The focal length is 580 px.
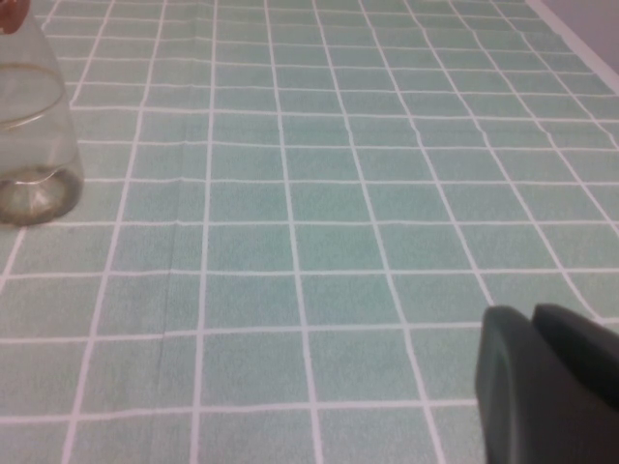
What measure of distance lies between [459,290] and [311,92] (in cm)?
21.5

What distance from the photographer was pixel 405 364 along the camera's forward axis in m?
0.276

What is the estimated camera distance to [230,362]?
26.9 cm

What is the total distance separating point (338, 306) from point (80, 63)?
30.3cm

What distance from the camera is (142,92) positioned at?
1.425ft

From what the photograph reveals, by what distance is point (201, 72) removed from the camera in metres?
0.464

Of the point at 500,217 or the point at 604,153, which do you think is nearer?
the point at 500,217

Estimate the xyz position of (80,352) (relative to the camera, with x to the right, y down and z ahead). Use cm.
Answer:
(-10.2, 4.9, 26.7)

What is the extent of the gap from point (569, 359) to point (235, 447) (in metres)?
0.175

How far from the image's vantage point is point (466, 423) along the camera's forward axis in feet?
0.841

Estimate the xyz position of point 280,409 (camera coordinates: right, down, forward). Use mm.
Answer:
(-12, 71, 254)

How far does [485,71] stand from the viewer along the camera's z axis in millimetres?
501

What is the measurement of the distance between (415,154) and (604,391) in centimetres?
33.4

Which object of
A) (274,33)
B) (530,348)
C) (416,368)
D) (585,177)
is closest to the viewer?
(530,348)

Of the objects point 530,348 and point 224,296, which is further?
point 224,296

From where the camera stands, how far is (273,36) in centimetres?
51.9

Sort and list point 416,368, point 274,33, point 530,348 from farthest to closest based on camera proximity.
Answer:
point 274,33 > point 416,368 > point 530,348

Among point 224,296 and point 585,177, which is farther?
point 585,177

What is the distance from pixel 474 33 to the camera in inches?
21.85

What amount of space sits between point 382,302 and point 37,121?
19.6 centimetres

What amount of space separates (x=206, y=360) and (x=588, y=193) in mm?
271

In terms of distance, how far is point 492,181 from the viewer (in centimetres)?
38.8

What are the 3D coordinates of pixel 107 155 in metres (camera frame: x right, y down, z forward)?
(-0.127, -0.057, 0.376)
